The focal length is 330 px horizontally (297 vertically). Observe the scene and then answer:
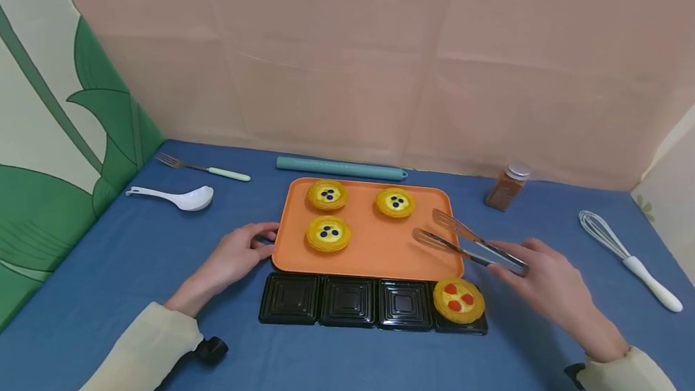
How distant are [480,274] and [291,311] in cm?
30.6

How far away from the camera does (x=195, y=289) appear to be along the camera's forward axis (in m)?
0.40

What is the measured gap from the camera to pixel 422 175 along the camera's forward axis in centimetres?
70.2

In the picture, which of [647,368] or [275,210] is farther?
[275,210]

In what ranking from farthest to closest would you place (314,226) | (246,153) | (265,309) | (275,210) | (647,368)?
(246,153) → (275,210) → (314,226) → (265,309) → (647,368)

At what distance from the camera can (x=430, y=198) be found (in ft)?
2.07

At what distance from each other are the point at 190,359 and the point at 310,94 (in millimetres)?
468

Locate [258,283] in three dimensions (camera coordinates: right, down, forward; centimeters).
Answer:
(-13.2, 14.5, 50.9)

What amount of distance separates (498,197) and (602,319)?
0.986 ft

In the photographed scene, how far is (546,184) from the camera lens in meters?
0.70

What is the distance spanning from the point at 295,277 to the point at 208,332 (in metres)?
0.14

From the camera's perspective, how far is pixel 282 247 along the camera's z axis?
0.54 m

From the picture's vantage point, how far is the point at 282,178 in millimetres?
678

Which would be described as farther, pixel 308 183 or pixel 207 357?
pixel 308 183

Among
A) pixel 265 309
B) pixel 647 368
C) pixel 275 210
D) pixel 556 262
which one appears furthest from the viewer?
pixel 275 210

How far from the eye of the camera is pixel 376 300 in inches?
19.63

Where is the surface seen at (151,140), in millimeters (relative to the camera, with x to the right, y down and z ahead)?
(-391, -121, 683)

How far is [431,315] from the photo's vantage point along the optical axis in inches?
19.03

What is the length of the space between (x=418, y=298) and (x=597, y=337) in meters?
0.22

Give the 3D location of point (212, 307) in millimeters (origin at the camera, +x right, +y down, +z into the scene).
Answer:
(-190, 176, 486)

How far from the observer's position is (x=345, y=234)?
0.54 metres

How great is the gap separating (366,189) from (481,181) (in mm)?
268

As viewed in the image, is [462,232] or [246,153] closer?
[462,232]
